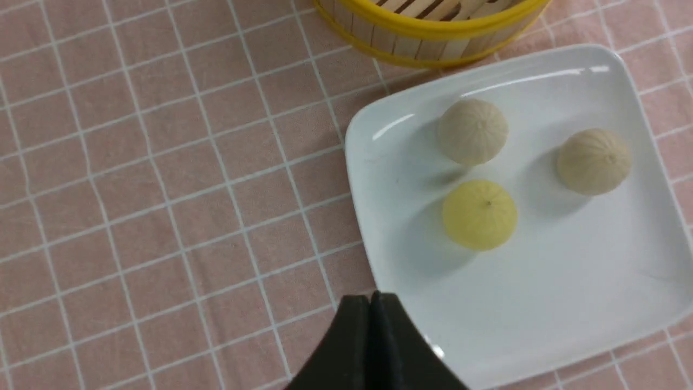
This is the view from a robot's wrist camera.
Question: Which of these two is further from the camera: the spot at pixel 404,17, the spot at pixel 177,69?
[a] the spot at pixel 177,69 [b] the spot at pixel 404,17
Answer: a

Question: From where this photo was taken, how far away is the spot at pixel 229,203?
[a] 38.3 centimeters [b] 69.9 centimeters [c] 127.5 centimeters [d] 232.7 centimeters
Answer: a

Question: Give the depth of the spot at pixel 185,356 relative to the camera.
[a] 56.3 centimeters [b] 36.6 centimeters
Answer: b

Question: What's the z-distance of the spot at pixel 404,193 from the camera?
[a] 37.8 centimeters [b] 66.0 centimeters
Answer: a

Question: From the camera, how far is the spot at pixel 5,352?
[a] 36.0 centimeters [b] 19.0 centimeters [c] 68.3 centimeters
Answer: a

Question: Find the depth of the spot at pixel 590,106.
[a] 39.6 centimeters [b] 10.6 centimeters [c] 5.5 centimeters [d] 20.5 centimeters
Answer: a

